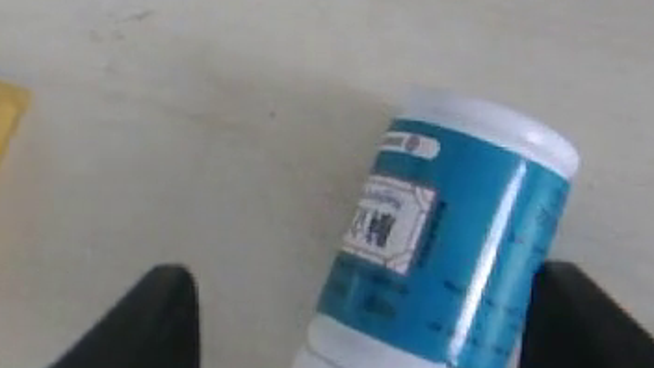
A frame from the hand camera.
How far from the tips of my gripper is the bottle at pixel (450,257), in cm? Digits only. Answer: 4
